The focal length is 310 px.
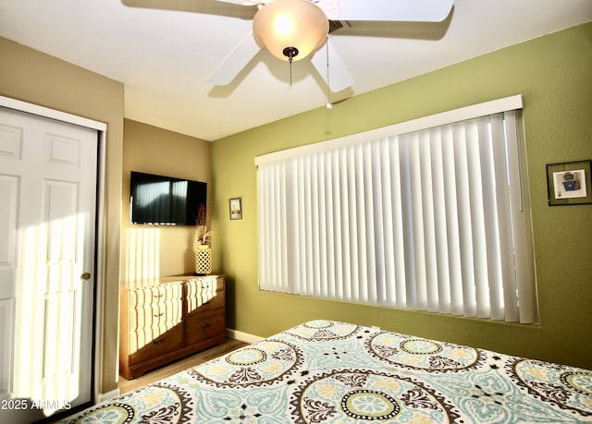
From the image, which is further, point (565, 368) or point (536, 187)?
point (536, 187)

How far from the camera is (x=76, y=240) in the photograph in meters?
2.37

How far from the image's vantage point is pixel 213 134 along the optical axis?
4035 mm

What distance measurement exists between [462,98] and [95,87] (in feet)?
9.48

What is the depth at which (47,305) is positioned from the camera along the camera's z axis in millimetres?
2209

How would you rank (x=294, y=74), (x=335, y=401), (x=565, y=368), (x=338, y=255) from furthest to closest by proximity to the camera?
(x=338, y=255), (x=294, y=74), (x=565, y=368), (x=335, y=401)

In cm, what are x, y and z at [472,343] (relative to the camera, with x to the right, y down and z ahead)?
(131, 98, 232)

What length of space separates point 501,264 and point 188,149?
3.60 m

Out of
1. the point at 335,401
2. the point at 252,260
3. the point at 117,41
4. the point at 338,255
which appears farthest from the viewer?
the point at 252,260

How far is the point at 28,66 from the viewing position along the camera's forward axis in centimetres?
214

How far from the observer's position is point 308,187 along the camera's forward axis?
3.25 meters

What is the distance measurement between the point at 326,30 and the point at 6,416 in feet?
9.74

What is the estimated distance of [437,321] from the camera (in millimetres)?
2477

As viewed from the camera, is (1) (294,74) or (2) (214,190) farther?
(2) (214,190)

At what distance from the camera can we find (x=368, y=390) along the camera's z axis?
45.7 inches

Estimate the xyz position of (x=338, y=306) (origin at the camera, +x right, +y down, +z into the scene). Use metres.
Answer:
(0.41, 0.91, 3.02)

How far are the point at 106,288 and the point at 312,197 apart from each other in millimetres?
1984

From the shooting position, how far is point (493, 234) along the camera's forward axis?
7.32 ft

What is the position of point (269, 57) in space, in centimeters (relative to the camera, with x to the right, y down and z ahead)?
(-19, -114, 230)

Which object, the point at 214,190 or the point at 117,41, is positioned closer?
the point at 117,41

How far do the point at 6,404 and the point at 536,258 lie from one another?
362cm

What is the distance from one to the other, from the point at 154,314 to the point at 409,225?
2.51 m

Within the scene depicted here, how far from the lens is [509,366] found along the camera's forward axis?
1.32 m
